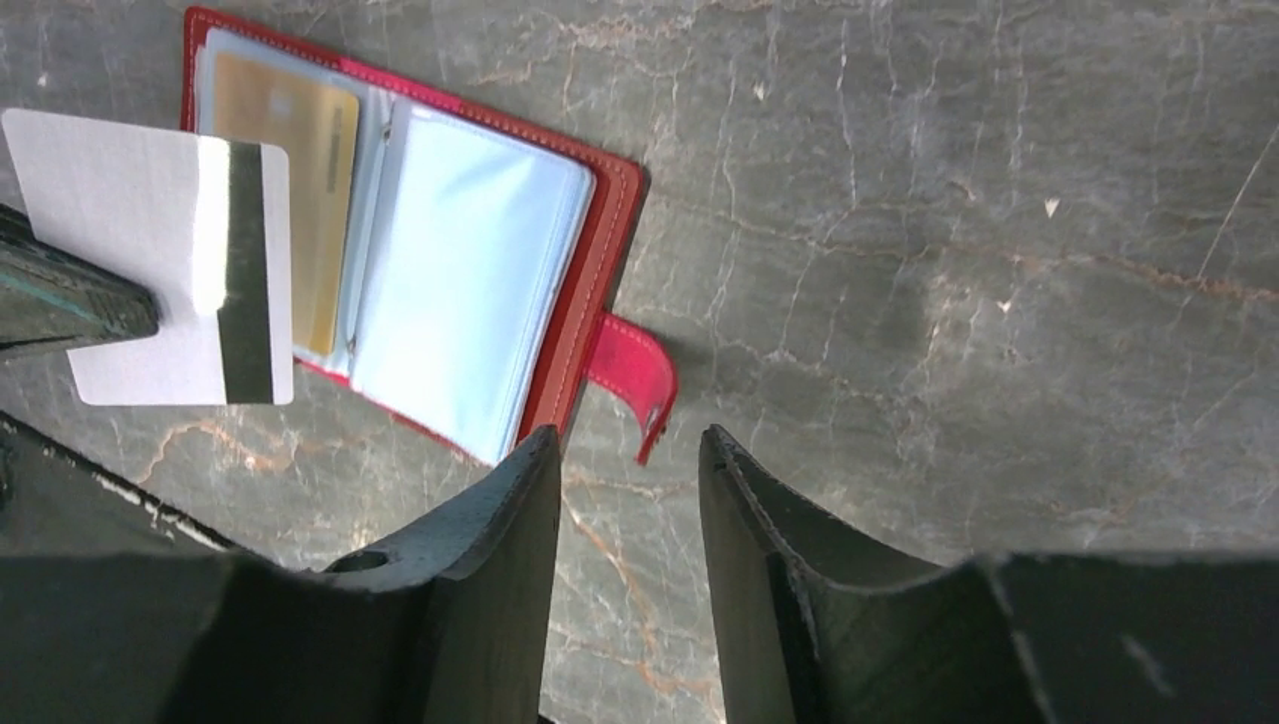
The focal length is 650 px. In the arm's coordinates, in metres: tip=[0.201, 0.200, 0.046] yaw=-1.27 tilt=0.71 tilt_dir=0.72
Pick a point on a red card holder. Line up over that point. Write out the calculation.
Red card holder: pixel (598, 347)
Where the gripper would land: (675, 392)
Gap right in the image ≈ -0.025 m
Gap up in the image ≈ 0.011 m
Image right, in the arm's axes = (cos(yaw), sin(yaw)) = (cos(-1.27), sin(-1.27)) = (0.296, -0.955)
Image up, in the arm's axes = (-sin(yaw), cos(yaw)) = (0.955, 0.296)
Move = gap right * image right + gap up * image up = -0.025 * (0.296, -0.955) + 0.011 * (0.955, 0.296) = (0.003, 0.027) m
Goal = tip + move = (0.201, 0.200) + (0.003, 0.027) = (0.204, 0.227) m
Length of the move = sqrt(0.003^2 + 0.027^2) = 0.027 m
Lined up already (within 0.02 m)? 0.027 >= 0.02, so no
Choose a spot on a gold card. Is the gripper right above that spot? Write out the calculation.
Gold card: pixel (278, 109)
Where the gripper would land: (675, 392)
Gap right in the image ≈ -0.125 m
Gap up in the image ≈ 0.080 m
Image right, in the arm's axes = (cos(yaw), sin(yaw)) = (cos(-1.27), sin(-1.27)) = (0.296, -0.955)
Image up, in the arm's axes = (-sin(yaw), cos(yaw)) = (0.955, 0.296)
Move = gap right * image right + gap up * image up = -0.125 * (0.296, -0.955) + 0.080 * (0.955, 0.296) = (0.039, 0.143) m
Goal = tip + move = (0.201, 0.200) + (0.039, 0.143) = (0.240, 0.343) m
Length of the move = sqrt(0.039^2 + 0.143^2) = 0.148 m
Lined up (within 0.02 m)? 0.148 >= 0.02, so no
